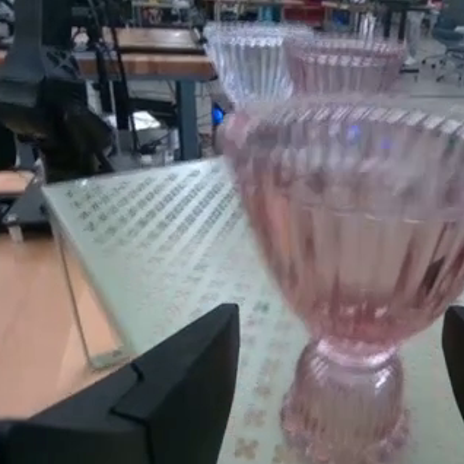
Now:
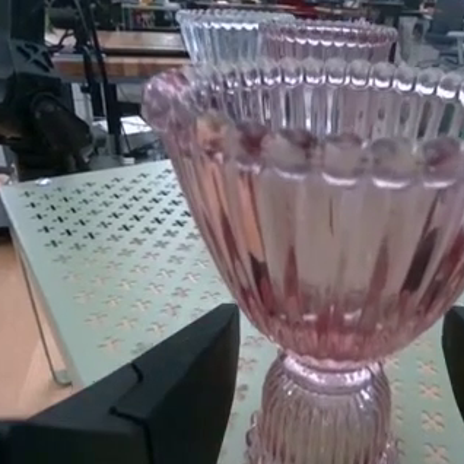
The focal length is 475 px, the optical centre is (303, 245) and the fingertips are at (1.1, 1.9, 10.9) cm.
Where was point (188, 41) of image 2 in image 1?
[215, 54]
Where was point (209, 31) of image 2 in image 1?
[235, 47]
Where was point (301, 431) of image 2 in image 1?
[330, 403]
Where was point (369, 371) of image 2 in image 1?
[389, 354]
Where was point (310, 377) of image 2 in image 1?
[339, 358]
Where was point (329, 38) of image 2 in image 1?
[346, 57]
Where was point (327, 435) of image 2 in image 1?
[352, 407]
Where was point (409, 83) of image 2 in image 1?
[418, 117]
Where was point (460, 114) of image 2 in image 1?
[460, 146]
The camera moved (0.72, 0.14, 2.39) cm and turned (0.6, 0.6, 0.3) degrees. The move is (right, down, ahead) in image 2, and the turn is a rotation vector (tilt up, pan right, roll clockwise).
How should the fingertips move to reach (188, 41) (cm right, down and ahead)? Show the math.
Match in image 1: (215, 54)
Lens distortion: small
Without the rotation = (215, 54) rotated by (-0.6, -0.6, -0.3) degrees = (209, 60)
Shift in x = 209 − 188 = 21 px
Pixels from centre = 209 − 303 = -94 px
Depth = (focal length × move right − pixels from centre × move ahead) ÷ shift = (475 × 0.72 − (-94) × 2.39) ÷ 21 = (342 − (-224.66)) ÷ 21 = 566.66 ÷ 21 = 27.0 cm
Right of the camera = (x − centre x) × depth ÷ focal length = (188 − 303) × 27.0 ÷ 475 = -6.5 cm
Down from the camera = (y − centre y) × depth ÷ focal length = (41 − 245) × 27.0 ÷ 475 = -11.6 cm
Offset = (right, down, depth) − fingertips = (-6.5, -11.6, 27.0) − (1.1, 1.9, 10.9) = (-7.6, -13.5, 16.1) cm
Is that point where the fingertips would close? no
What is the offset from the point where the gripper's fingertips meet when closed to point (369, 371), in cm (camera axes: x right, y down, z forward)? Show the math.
Match in image 1: (389, 354)
Lens distortion: small
Without the rotation = (389, 354) rotated by (-0.6, -0.6, -0.3) degrees = (385, 359)
Shift in x = 385 − 369 = 16 px
Pixels from centre = 385 − 303 = 82 px
Depth = (focal length × move right − pixels from centre × move ahead) ÷ shift = (475 × 0.72 − 82 × 2.39) ÷ 16 = (342 − 195.98) ÷ 16 = 146.02 ÷ 16 = 9.1 cm
Right of the camera = (x − centre x) × depth ÷ focal length = (369 − 303) × 9.1 ÷ 475 = 1.3 cm
Down from the camera = (y − centre y) × depth ÷ focal length = (371 − 245) × 9.1 ÷ 475 = 2.4 cm
Offset = (right, down, depth) − fingertips = (1.3, 2.4, 9.1) − (1.1, 1.9, 10.9) = (0.2, 0.5, -1.8) cm
Is that point where the fingertips would close? yes
